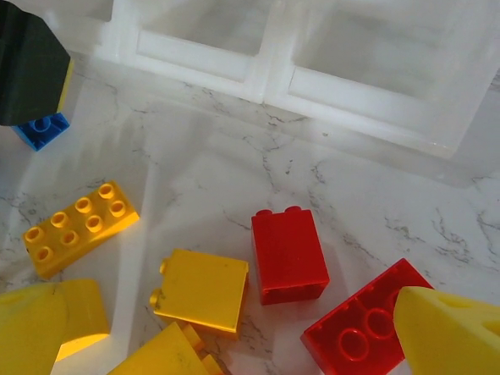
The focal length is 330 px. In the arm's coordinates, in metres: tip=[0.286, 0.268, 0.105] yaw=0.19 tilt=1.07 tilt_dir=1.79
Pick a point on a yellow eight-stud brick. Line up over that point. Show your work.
Yellow eight-stud brick: at (81, 223)
Where the gripper would land: (242, 355)
Offset right in the picture: about -0.096 m
Offset up in the picture: about 0.070 m
Picture right, in the arm's axes = (cos(yaw), sin(yaw)) = (cos(0.19), sin(0.19)) = (0.982, 0.189)
Picture up, in the arm's axes = (-sin(yaw), cos(yaw)) = (-0.189, 0.982)
Move = offset right * picture right + offset up * picture up = -0.096 * (0.982, 0.189) + 0.070 * (-0.189, 0.982) = (-0.108, 0.051) m
New position = tip + move = (0.286, 0.268) + (-0.108, 0.051) = (0.178, 0.319) m
Length of the move = sqrt((-0.108)^2 + 0.051^2) = 0.119 m
Lined up before the move (within 0.02 m)? 0.119 >= 0.02, so no
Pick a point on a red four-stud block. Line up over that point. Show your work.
Red four-stud block: at (288, 251)
Where the gripper would land: (242, 355)
Offset right in the picture: about 0.024 m
Offset up in the picture: about 0.041 m
Picture right, in the arm's axes = (cos(yaw), sin(yaw)) = (cos(0.19), sin(0.19)) = (0.982, 0.189)
Picture up, in the arm's axes = (-sin(yaw), cos(yaw)) = (-0.189, 0.982)
Move = offset right * picture right + offset up * picture up = 0.024 * (0.982, 0.189) + 0.041 * (-0.189, 0.982) = (0.016, 0.045) m
New position = tip + move = (0.286, 0.268) + (0.016, 0.045) = (0.302, 0.313) m
Length of the move = sqrt(0.016^2 + 0.045^2) = 0.048 m
Lined up before the move (within 0.02 m)? 0.048 >= 0.02, so no
